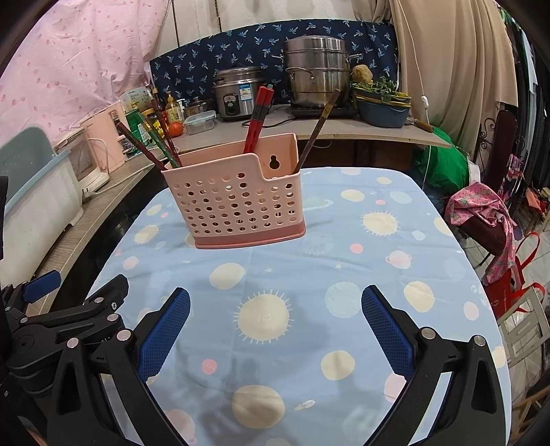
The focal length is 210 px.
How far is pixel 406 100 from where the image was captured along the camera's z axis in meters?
0.576

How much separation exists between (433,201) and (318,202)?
2.801ft

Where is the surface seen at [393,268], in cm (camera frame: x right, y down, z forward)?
(16.0, 5.2, 25.7)

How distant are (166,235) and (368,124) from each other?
2.592ft

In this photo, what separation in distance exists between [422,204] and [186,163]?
1.452ft

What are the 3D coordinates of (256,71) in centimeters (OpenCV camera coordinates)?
(-9.0, -72.1, 76.2)

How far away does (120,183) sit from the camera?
0.480 m

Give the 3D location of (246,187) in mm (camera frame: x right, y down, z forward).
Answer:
(-38, -56, 267)

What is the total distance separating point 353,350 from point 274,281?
0.134 meters

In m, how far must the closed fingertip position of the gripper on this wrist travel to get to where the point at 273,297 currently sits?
0.135

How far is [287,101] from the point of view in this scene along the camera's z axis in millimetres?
1089

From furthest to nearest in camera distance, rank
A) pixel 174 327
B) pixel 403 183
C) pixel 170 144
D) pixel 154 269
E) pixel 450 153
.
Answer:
1. pixel 450 153
2. pixel 403 183
3. pixel 154 269
4. pixel 170 144
5. pixel 174 327

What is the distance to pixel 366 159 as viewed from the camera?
2.590ft

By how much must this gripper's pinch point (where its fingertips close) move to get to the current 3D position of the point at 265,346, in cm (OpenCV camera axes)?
(-1.3, 9.1, 8.1)

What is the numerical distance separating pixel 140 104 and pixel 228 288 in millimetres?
1221

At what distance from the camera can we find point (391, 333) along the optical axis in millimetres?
75

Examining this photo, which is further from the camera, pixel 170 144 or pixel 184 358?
pixel 170 144

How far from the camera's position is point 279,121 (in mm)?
780

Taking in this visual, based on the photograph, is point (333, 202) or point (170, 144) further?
point (333, 202)

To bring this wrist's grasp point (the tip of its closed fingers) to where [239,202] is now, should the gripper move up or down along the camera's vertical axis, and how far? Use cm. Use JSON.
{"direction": "up", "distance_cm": 7.5}

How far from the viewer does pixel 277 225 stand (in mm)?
315

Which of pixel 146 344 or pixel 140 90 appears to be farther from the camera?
pixel 140 90

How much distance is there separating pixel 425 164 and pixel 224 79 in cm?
97.9

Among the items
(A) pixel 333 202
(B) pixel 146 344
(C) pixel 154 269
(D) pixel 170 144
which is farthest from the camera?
(A) pixel 333 202

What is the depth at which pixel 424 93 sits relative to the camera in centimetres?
75.9

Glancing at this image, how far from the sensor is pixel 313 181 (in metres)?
0.451

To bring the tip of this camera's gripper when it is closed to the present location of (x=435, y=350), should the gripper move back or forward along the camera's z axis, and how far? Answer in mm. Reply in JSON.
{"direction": "back", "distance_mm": 77}
